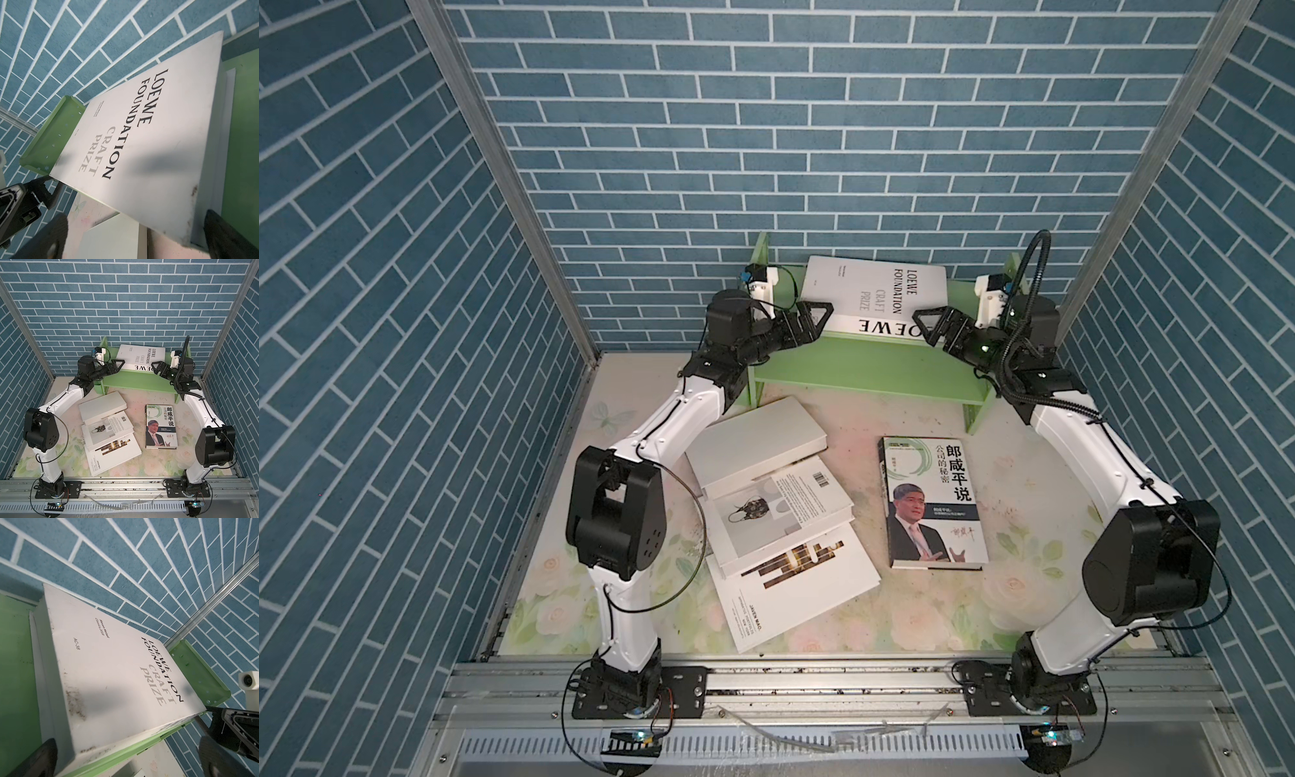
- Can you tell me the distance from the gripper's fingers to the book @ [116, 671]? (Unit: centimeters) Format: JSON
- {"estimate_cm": 7.8}
